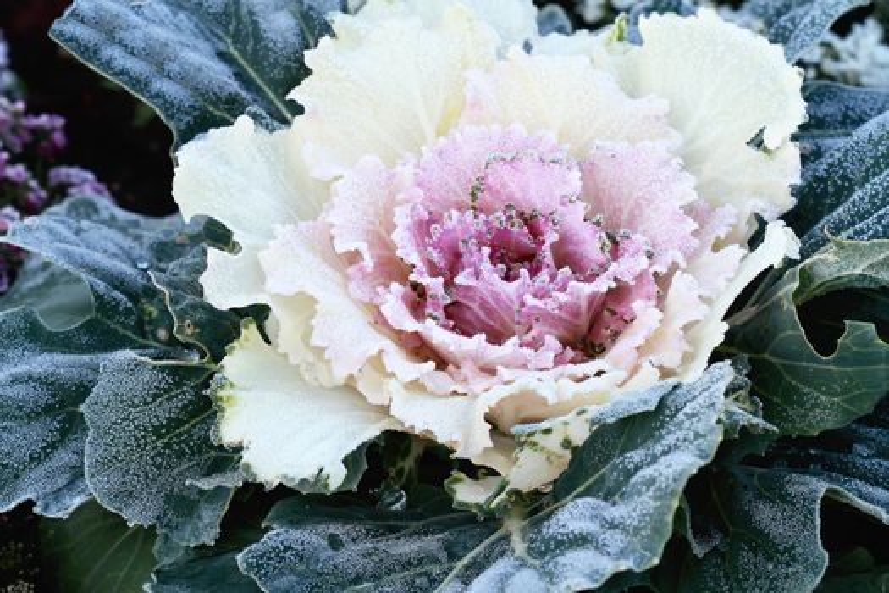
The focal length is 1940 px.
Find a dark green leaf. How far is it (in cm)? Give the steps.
Pixel: (793, 356)
Endpoints: (793, 434), (842, 241)
Size in the image = sqrt((842 - 793)**2 + (434 - 241)**2) = 199 px
Real size ~ 6.8 cm
Distance = focal length * real size / size in the image = 1940 * 6.8 / 199 = 66.3 cm
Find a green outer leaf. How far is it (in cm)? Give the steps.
Pixel: (158, 448)
Endpoints: (124, 354), (192, 544)
Size in the image = sqrt((192 - 124)**2 + (544 - 354)**2) = 202 px
Real size ~ 7.3 cm
Distance = focal length * real size / size in the image = 1940 * 7.3 / 202 = 70.1 cm
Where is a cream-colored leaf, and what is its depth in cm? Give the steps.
Pixel: (722, 105)
Endpoints: (659, 16), (791, 205)
Size in the image = sqrt((791 - 659)**2 + (205 - 16)**2) = 231 px
Real size ~ 8.4 cm
Distance = focal length * real size / size in the image = 1940 * 8.4 / 231 = 70.5 cm
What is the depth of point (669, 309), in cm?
65.7
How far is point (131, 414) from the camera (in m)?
0.697
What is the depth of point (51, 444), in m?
0.721
